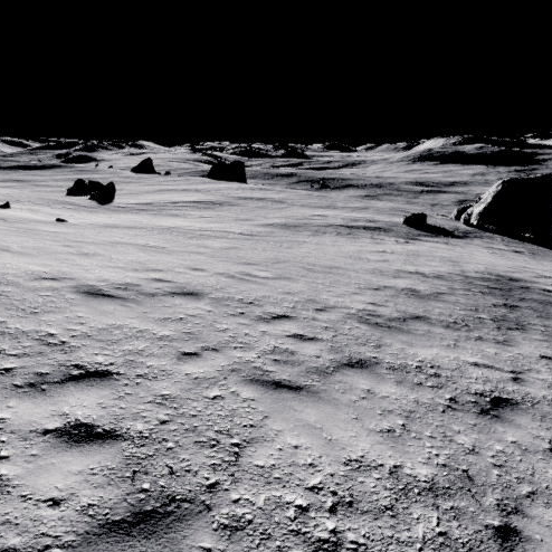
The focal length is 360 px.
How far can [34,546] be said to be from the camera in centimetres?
217

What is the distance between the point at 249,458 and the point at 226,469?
0.28 m

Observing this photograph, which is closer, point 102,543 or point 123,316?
point 102,543

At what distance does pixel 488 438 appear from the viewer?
14.9 feet

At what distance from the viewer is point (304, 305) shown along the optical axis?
8.77m

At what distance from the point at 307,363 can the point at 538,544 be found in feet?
11.0

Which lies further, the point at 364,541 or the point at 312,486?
the point at 312,486

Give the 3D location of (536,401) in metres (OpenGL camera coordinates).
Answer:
(4.28, -2.07, -5.74)

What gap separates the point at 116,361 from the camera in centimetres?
458

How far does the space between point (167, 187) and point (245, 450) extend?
76573 millimetres

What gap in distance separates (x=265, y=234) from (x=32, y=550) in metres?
21.7

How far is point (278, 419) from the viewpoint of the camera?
13.2ft

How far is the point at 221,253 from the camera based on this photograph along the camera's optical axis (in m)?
14.6

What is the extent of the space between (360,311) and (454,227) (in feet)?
110

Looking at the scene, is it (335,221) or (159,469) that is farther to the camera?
(335,221)

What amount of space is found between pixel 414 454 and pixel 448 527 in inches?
37.0

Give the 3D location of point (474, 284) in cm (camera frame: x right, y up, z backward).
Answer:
(816, -39, -1482)

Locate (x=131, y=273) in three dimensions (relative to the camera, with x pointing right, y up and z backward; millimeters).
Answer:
(-3649, 43, -9023)

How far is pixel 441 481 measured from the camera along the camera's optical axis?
3.61 metres

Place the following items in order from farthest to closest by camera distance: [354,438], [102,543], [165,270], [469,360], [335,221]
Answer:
1. [335,221]
2. [165,270]
3. [469,360]
4. [354,438]
5. [102,543]

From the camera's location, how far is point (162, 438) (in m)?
3.36

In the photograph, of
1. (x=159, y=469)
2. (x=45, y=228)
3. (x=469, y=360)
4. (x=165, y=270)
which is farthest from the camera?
(x=45, y=228)

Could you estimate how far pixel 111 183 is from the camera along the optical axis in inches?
1640
